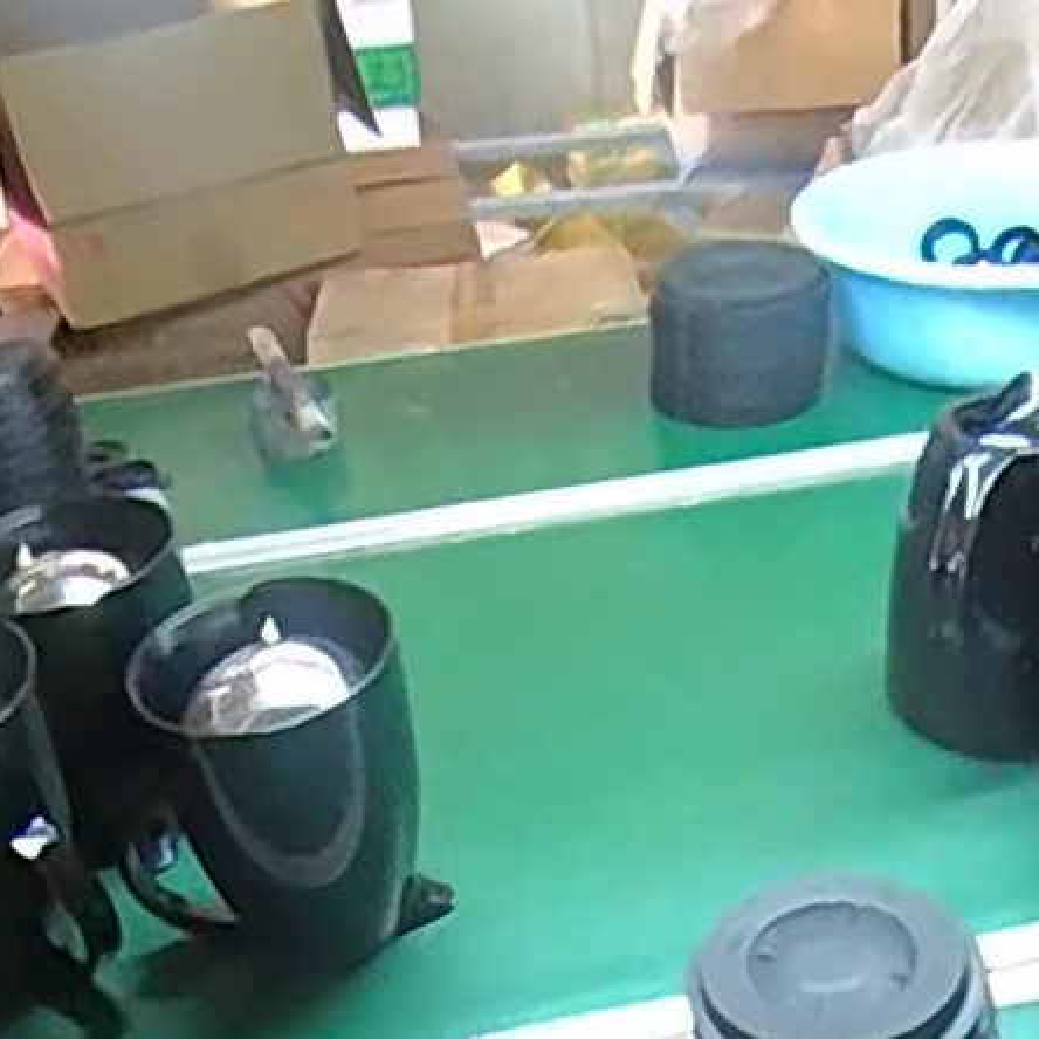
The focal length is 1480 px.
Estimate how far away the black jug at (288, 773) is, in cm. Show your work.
Edge pixels: (238, 591), (362, 963)
Actual size ≈ 20.6 cm
Apparent size = √((362 - 238)² + (963 - 591)²) = 392 px
Depth = focal length × actual size / apparent size = 1480 × 20.6 / 392 = 77.8 cm
